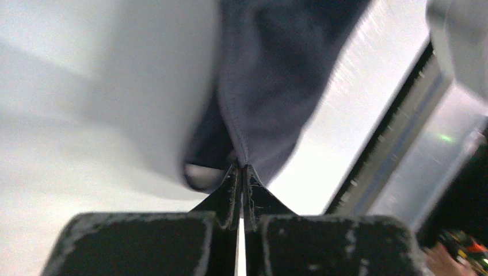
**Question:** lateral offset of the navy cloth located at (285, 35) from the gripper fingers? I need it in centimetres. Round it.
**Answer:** right: 3 centimetres

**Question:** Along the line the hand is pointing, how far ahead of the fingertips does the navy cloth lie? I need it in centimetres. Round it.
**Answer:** 10 centimetres

